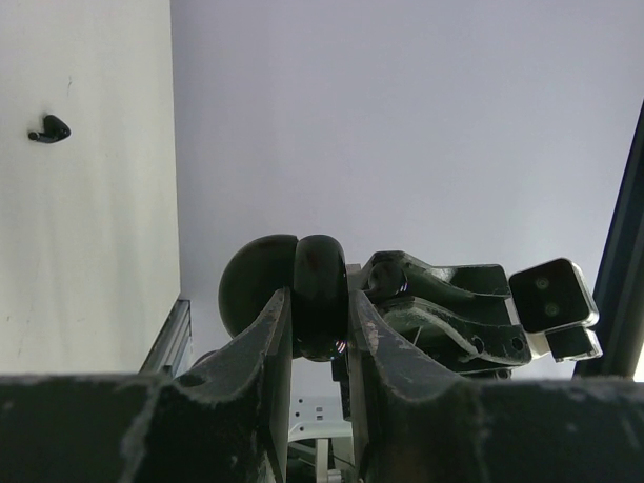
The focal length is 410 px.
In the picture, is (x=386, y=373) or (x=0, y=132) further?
(x=0, y=132)

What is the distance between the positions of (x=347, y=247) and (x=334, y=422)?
362 mm

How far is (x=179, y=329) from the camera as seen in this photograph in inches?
27.67

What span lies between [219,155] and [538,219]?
65.3cm

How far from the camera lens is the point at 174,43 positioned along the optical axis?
2.233 feet

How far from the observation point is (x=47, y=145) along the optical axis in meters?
0.271

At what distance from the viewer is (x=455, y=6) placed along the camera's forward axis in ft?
2.354

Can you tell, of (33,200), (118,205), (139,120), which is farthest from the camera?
(139,120)

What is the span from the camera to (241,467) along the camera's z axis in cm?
6.1

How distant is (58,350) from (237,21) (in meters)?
0.598

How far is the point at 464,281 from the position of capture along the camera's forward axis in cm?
23.4

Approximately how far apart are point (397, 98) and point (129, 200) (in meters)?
0.508

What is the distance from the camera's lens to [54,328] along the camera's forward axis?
0.283m

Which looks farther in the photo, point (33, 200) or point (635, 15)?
point (635, 15)

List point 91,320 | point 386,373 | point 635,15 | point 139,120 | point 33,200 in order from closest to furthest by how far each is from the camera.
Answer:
point 386,373 → point 33,200 → point 91,320 → point 139,120 → point 635,15

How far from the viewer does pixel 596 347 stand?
0.804ft

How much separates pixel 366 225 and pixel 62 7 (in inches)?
23.56

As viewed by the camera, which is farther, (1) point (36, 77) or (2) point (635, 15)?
(2) point (635, 15)

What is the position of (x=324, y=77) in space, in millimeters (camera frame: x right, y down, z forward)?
(5, -290, 724)

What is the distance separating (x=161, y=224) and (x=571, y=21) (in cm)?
81.0

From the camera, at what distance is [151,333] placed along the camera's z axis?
0.544 m

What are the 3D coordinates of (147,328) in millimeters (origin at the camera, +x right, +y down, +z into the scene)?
(-223, 112, 526)

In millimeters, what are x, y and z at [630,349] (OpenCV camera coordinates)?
(1743, 612, 2268)
